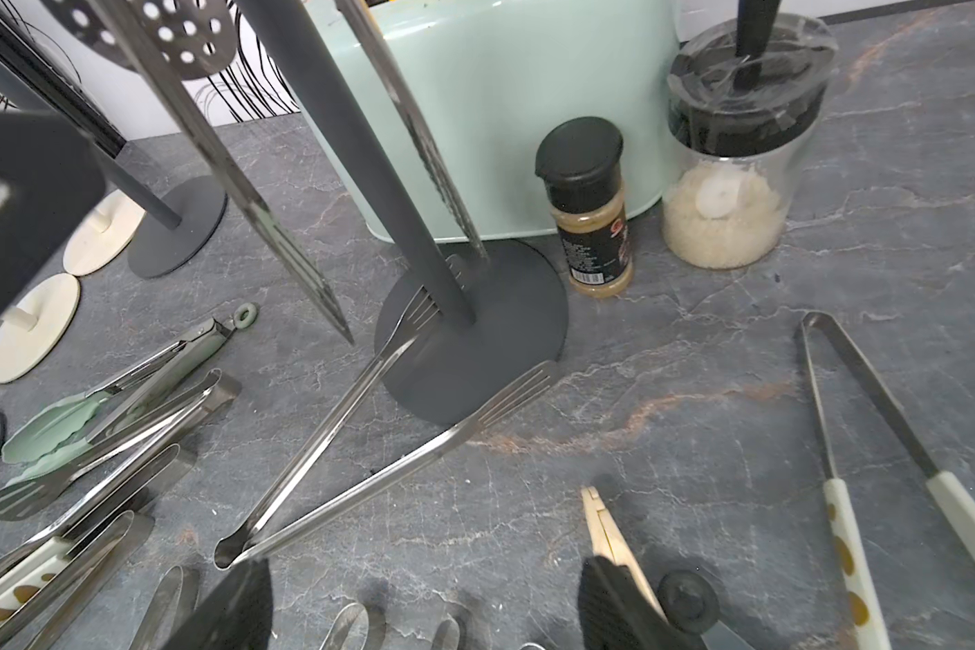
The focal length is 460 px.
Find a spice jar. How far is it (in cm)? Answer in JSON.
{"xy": [581, 147], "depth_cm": 22.4}
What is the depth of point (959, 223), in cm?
24.3
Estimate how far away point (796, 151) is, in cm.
21.3
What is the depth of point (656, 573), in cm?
22.2
